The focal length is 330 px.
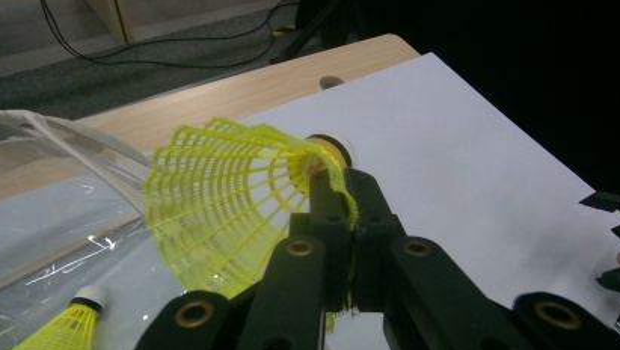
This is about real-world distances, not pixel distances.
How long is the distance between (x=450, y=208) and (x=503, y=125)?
240 mm

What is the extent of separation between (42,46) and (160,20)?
48.8 centimetres

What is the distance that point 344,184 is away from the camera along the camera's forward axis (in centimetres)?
11.1

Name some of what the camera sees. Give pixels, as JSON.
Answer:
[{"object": "yellow shuttlecock", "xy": [237, 196]}]

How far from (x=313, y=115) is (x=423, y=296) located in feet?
1.512

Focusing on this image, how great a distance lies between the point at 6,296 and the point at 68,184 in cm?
12.0

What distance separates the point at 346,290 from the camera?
8.2 centimetres

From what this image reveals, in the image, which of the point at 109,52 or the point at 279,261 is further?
the point at 109,52

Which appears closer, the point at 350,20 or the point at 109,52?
the point at 109,52

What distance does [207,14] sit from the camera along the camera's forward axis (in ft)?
5.502

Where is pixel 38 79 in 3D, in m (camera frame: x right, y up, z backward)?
(-1.051, 0.371, -1.252)

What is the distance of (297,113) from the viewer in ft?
1.633

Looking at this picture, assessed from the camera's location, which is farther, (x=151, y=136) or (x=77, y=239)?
(x=151, y=136)

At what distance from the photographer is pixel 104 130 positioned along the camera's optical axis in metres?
0.431

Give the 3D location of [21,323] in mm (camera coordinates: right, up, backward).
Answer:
(-253, -131, -284)

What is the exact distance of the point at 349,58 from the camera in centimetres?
64.0

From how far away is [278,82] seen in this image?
1.828ft

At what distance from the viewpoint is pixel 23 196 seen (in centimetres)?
34.4
